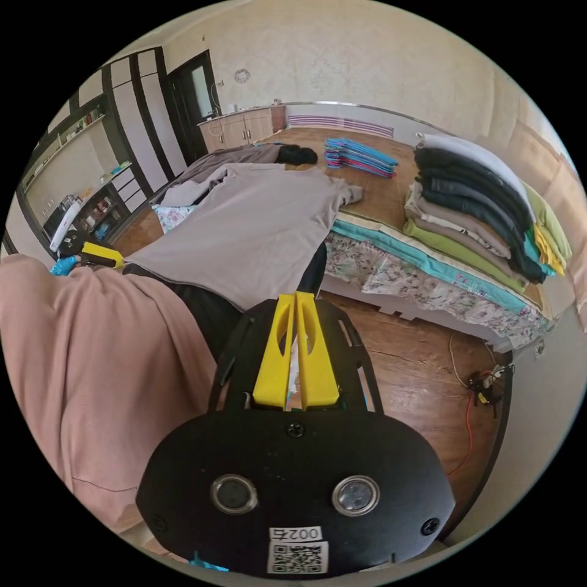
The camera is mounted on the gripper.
Q1. Tell me: the spot at pixel x=224, y=430 or the spot at pixel x=172, y=406, which is nearer the camera?
A1. The spot at pixel x=224, y=430

Q2. How far away from the viewer does the spot at pixel x=334, y=174 sit in cm?
A2. 75.3 cm

Q3. If I drew a straight line from the spot at pixel x=370, y=160 to the spot at pixel x=350, y=154, how long would it be in cm?
A3. 12.5 cm

